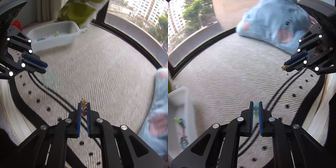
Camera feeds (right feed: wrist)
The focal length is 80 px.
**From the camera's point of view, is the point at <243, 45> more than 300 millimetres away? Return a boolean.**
True

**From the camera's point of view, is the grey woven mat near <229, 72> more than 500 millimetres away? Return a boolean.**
False

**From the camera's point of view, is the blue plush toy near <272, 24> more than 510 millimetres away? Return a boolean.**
False

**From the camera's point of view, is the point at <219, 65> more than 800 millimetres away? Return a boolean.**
False

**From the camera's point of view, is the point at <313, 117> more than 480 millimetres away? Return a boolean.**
False

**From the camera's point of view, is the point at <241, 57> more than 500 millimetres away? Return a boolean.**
False

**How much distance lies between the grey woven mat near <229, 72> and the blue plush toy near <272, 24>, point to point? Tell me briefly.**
Estimated: 302 millimetres.

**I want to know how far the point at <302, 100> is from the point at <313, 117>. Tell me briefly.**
approx 77 millimetres

